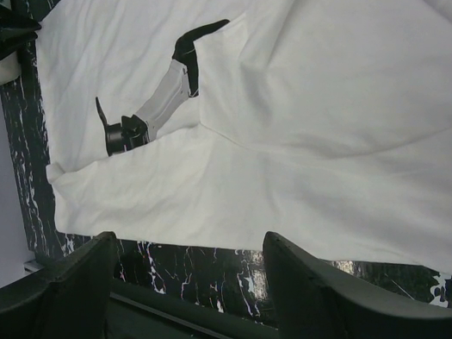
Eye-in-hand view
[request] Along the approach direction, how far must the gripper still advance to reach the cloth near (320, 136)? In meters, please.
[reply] 0.113m.
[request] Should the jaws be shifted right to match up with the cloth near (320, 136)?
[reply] yes
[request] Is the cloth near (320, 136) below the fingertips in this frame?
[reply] No.
